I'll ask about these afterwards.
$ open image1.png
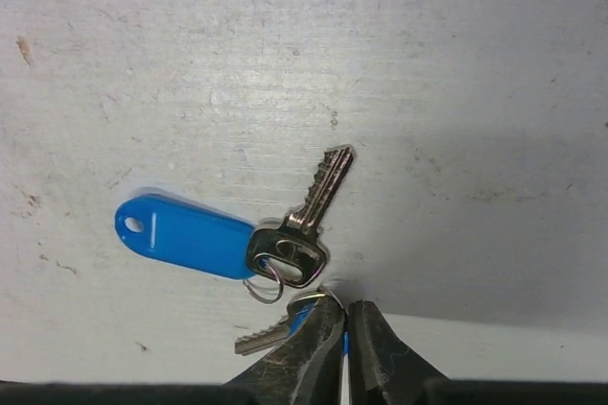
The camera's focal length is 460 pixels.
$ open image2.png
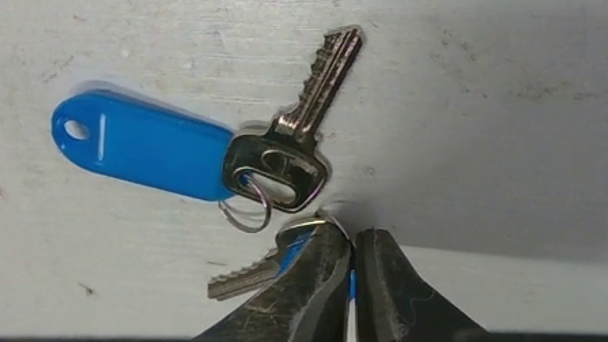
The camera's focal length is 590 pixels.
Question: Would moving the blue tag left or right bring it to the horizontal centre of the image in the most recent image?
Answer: right

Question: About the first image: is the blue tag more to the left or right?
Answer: left

